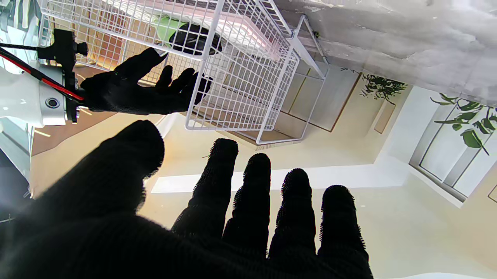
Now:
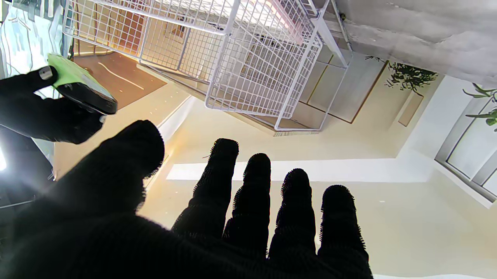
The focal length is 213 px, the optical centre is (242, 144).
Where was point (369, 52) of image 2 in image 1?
[344, 65]
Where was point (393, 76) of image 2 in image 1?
[367, 86]
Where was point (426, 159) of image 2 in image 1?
[401, 164]
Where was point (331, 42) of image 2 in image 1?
[307, 57]
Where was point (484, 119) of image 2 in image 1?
[451, 125]
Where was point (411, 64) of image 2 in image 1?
[382, 75]
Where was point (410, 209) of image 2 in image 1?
[389, 212]
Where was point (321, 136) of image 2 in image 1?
[303, 145]
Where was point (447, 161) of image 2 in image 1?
[420, 165]
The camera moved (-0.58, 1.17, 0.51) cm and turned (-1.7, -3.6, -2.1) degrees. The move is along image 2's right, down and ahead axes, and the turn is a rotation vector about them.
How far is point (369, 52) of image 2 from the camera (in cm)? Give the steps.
Match in image 1: (344, 65)
Lens distortion: small
Without the rotation = (344, 65) rotated by (1.7, 3.6, 2.1) degrees = (365, 59)
Parallax in y = 59 - 52 = 7 px, too small to triangulate
Depth ~ 39.3 cm
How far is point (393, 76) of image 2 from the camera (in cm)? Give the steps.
Match in image 1: (367, 86)
Lens distortion: small
Without the rotation = (367, 86) rotated by (1.7, 3.6, 2.1) degrees = (389, 82)
Parallax in y = 82 - 76 = 6 px, too small to triangulate
Depth ~ 44.9 cm
